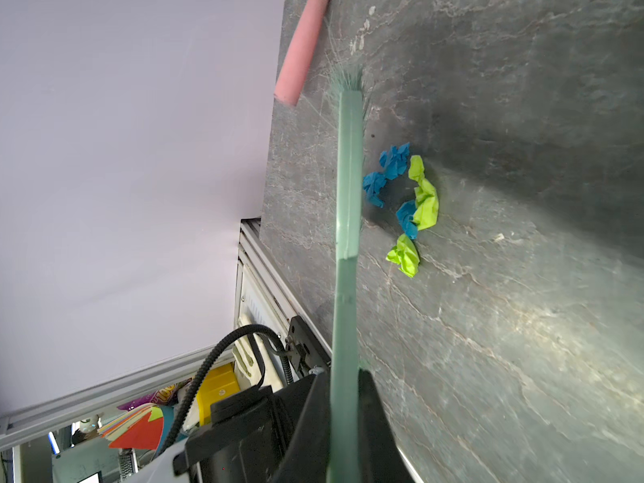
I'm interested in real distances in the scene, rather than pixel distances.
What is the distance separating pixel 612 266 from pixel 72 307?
0.624 m

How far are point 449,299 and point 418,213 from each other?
0.197 ft

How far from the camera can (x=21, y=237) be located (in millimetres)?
381

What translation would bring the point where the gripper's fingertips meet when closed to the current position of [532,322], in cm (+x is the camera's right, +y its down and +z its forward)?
(11.0, -0.6, 4.7)

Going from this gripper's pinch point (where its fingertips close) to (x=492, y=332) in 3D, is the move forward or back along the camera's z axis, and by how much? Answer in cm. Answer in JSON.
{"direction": "forward", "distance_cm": 6.7}

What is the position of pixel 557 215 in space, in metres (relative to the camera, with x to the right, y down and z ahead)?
(0.119, -0.012, 0.128)

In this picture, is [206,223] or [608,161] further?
[206,223]

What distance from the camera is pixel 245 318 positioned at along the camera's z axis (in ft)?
1.814

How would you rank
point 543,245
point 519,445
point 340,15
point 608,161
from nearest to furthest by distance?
point 608,161, point 543,245, point 519,445, point 340,15

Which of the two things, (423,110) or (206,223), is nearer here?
(423,110)

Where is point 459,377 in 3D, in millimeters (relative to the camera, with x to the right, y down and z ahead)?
(96, 89, 185)

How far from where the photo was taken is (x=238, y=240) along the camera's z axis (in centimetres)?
54.5

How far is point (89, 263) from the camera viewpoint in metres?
0.437

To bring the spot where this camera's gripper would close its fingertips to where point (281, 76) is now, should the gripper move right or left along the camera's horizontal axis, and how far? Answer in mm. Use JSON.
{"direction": "left", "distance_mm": 46}

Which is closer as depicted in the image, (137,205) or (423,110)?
(423,110)

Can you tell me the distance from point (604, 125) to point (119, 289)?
600 millimetres

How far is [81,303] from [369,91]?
52.2cm

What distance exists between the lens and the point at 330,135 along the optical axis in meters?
0.272

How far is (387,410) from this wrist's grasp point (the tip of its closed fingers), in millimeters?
193

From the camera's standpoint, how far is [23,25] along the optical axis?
285 millimetres

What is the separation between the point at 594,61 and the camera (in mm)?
109

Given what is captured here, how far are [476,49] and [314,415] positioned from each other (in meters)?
0.191

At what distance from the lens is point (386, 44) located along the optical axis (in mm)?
202

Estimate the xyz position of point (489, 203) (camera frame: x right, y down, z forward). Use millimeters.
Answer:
(100, -21, 154)

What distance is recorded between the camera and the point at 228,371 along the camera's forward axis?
65.8cm

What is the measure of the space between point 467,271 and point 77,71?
444 mm

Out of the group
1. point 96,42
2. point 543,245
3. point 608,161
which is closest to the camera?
point 608,161
